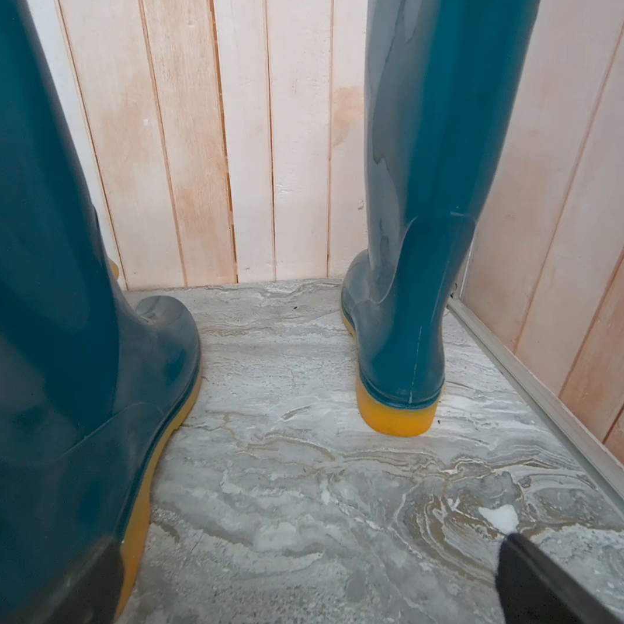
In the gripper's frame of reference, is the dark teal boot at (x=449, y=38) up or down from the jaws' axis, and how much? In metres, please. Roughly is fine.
0.12 metres up
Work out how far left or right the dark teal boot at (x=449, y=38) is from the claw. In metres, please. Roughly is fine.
0.05 metres right
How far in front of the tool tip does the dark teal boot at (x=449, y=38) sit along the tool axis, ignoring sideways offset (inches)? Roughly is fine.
~5 inches
